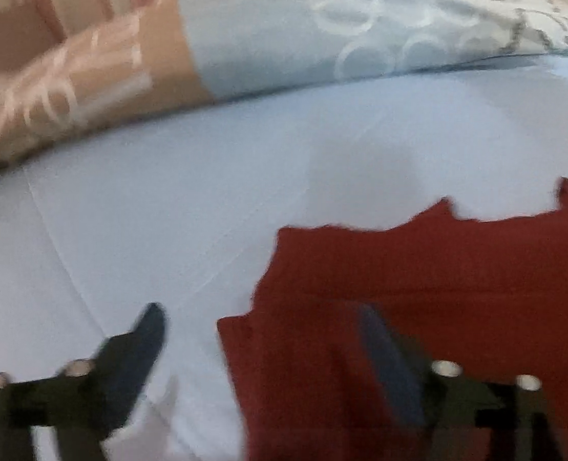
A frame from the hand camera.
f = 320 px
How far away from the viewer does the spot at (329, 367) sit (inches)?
Approximately 5.3 inches.
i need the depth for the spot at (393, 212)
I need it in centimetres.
About 22.8 centimetres.
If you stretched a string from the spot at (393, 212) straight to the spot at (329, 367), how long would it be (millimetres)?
~136 millimetres
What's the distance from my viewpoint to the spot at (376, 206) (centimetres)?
Looks like 23.6 centimetres.
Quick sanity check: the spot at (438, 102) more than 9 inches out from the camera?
yes
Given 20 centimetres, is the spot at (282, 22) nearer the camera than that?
no
